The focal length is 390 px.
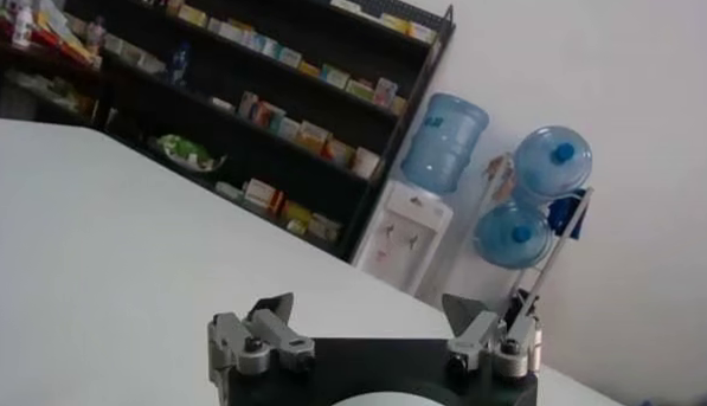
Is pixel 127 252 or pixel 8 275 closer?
pixel 8 275

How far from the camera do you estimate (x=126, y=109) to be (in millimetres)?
2269

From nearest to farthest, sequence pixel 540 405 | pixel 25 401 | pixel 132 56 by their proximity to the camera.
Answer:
pixel 25 401
pixel 540 405
pixel 132 56

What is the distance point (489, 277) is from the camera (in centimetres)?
194.2

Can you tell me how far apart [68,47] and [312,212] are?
4.284ft

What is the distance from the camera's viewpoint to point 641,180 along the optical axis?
68.53 inches

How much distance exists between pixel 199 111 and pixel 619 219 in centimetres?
220.4

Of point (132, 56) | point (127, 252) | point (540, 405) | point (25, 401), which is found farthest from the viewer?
point (132, 56)

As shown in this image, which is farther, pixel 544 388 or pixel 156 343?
pixel 544 388

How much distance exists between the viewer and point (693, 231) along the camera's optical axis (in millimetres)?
1723

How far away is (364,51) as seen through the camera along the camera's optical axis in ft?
6.324

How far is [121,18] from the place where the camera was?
222.8 cm

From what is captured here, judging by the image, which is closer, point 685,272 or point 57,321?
point 57,321

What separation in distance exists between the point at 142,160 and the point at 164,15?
4.942 feet

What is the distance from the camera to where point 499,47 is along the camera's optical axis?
1801 mm

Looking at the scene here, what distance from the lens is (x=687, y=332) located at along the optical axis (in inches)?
70.02

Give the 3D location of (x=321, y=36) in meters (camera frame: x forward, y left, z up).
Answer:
(1.970, 0.163, 0.843)

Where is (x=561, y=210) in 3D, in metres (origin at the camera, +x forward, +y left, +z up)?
(1.557, -0.837, -0.029)

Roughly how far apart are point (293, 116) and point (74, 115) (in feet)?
4.004

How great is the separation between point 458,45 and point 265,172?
3.824ft

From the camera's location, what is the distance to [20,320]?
289mm

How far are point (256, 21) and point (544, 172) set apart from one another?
159.3cm

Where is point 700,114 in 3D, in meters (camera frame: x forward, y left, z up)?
(1.660, -1.478, 0.378)
